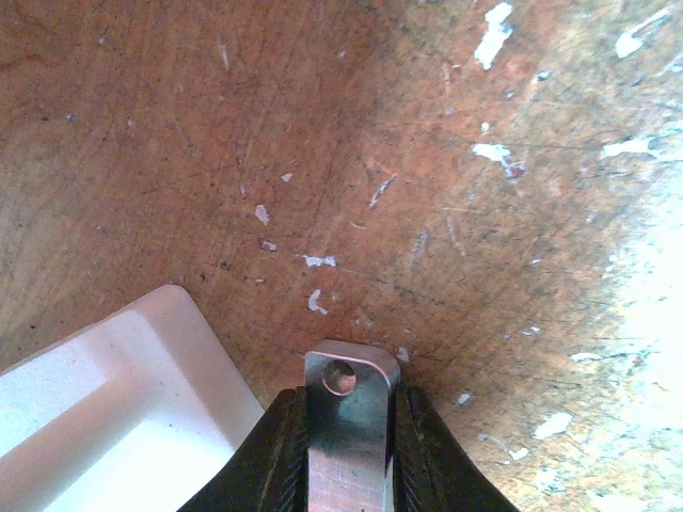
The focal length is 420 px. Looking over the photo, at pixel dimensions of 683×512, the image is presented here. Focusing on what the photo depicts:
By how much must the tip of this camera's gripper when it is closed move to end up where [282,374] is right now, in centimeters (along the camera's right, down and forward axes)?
(-1.8, -0.4, 1.3)

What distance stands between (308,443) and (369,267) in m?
0.042

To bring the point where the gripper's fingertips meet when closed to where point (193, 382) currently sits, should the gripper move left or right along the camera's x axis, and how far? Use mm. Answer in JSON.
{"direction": "left", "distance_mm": 39}

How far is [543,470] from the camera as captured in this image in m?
0.092

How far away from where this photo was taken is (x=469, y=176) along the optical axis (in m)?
0.074

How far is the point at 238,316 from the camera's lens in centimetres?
10.6

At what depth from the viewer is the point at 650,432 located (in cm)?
8.0

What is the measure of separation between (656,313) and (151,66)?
0.362 ft

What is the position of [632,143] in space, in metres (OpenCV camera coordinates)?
(0.044, -0.018, 0.064)

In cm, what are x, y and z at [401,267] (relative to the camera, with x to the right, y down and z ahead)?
(1.1, 0.1, 8.6)

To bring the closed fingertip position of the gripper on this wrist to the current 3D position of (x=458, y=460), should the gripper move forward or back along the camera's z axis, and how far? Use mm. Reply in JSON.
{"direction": "back", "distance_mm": 36}

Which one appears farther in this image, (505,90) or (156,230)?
(156,230)

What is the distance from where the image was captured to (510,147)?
2.77 inches

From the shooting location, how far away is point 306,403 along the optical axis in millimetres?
88

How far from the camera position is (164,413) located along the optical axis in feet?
0.355

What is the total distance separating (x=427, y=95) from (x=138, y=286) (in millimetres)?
92

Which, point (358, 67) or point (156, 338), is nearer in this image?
point (358, 67)

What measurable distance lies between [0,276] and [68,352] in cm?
5.1

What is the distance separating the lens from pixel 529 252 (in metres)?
0.076

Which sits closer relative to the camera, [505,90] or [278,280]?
[505,90]

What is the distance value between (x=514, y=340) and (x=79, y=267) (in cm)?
12.0

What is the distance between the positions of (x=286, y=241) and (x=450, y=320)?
39mm

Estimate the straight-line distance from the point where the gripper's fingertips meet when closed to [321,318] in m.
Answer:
0.021

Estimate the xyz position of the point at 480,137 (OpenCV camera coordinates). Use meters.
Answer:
(0.023, -0.021, 0.071)

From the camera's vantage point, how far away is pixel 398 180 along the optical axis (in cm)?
7.9
